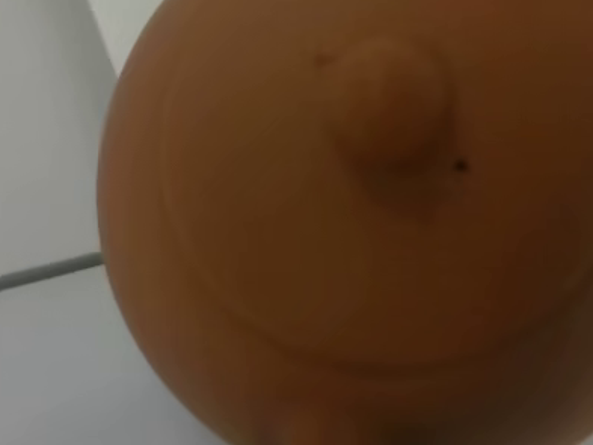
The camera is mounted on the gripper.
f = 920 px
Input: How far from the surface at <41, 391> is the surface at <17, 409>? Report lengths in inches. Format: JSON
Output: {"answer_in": 0.4}
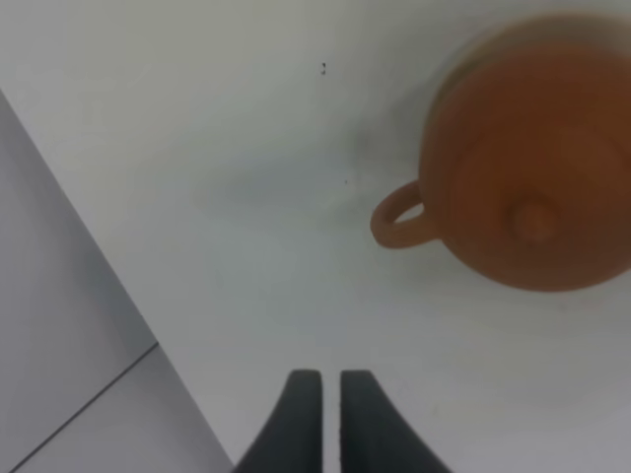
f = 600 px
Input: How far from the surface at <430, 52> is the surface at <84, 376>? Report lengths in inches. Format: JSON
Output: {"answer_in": 11.9}
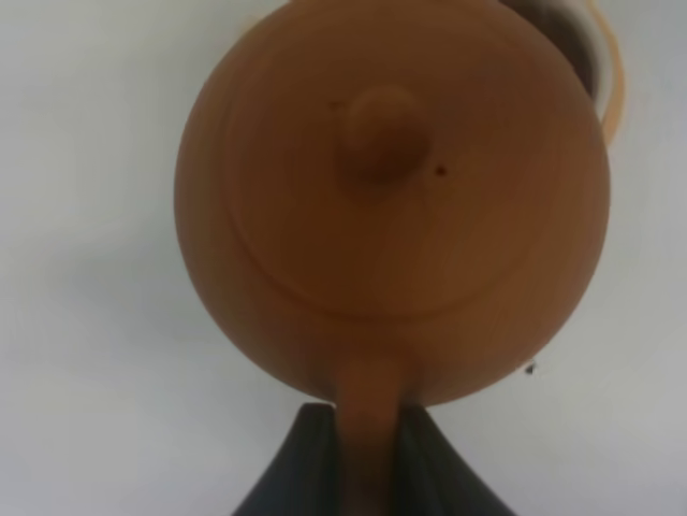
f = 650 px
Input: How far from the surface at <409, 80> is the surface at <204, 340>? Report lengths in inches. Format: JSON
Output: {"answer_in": 5.8}
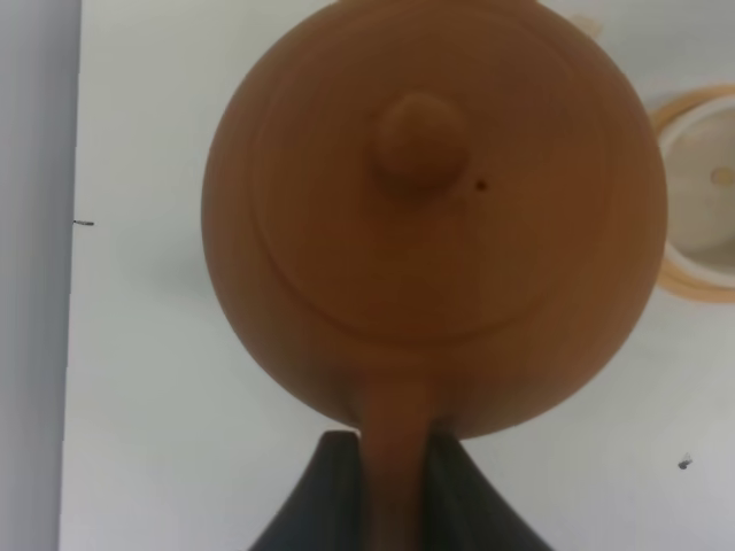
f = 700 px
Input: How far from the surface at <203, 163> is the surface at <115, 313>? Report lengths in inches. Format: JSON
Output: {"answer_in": 3.1}
